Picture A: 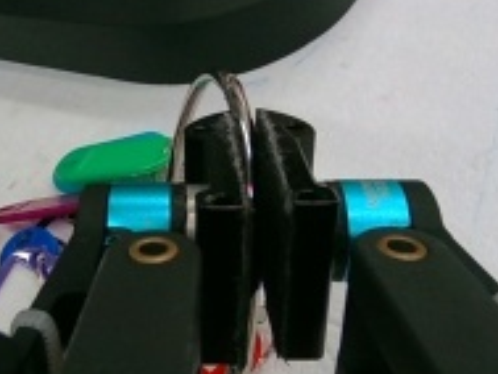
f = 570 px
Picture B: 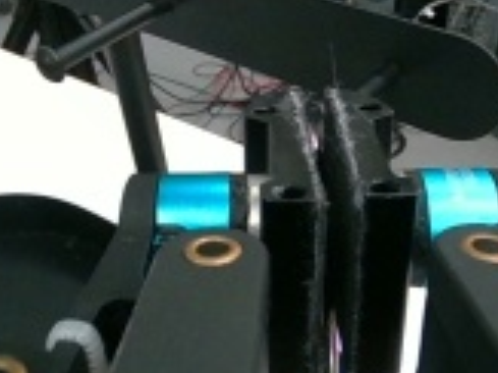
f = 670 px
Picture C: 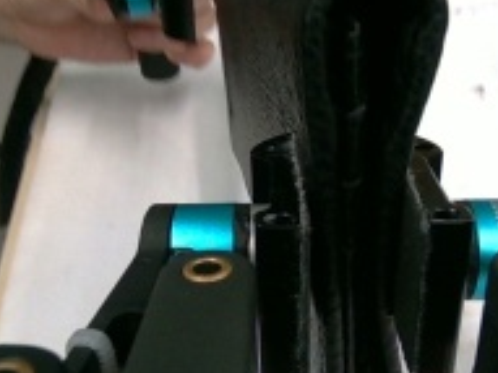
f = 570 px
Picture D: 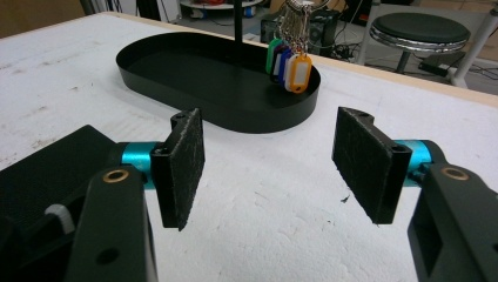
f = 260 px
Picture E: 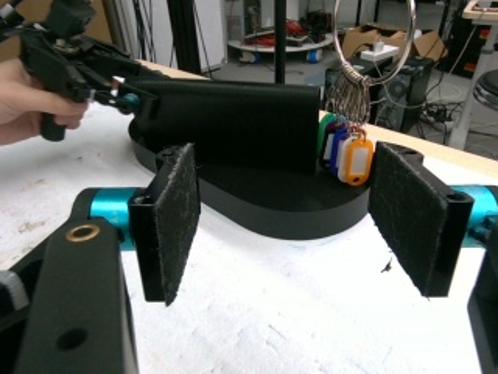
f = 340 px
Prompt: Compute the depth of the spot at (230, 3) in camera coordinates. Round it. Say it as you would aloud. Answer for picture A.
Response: Twenty-six centimetres.

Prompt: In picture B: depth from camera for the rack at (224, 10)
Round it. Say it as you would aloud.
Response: Seventeen centimetres.

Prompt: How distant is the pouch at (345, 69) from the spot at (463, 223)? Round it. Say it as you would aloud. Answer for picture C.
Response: Three centimetres.

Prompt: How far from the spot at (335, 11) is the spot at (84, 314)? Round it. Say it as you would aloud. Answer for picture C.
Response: Nineteen centimetres.

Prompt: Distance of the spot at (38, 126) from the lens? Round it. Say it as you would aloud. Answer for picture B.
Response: Forty-six centimetres.

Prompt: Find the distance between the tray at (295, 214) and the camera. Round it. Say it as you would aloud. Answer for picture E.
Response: Twenty-five centimetres.

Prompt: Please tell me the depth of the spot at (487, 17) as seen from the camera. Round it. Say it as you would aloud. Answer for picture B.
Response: One hundred forty-nine centimetres.

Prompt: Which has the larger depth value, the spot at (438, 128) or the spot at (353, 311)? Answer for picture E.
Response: The spot at (438, 128).

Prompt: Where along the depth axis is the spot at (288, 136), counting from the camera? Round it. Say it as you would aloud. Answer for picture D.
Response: Twenty-seven centimetres.

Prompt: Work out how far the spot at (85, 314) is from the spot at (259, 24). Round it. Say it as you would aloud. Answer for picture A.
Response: Eighteen centimetres.

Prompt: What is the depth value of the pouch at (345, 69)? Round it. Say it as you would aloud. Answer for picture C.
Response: Eight centimetres.

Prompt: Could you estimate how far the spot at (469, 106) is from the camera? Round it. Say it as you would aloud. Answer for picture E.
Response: One hundred fifty centimetres.

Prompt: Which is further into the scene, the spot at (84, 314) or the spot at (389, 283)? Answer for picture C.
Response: The spot at (84, 314).

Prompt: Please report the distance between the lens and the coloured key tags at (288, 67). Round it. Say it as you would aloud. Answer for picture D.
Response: Thirty centimetres.

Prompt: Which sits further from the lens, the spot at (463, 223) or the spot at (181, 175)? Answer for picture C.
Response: The spot at (181, 175).

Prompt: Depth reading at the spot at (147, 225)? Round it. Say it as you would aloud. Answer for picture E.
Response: Eight centimetres.

